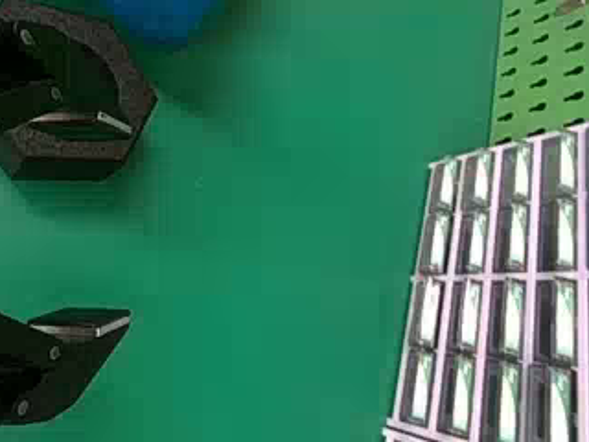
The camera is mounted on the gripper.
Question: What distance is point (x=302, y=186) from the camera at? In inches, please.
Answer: Roughly 15.0in from the viewpoint.

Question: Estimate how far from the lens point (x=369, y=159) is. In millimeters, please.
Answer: 451mm, roughly.

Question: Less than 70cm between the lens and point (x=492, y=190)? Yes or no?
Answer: yes

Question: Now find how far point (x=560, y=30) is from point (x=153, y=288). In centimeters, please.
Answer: Looks like 75.7cm.

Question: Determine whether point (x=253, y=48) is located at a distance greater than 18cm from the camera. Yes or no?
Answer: yes

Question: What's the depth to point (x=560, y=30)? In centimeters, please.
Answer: That's 65.5cm.

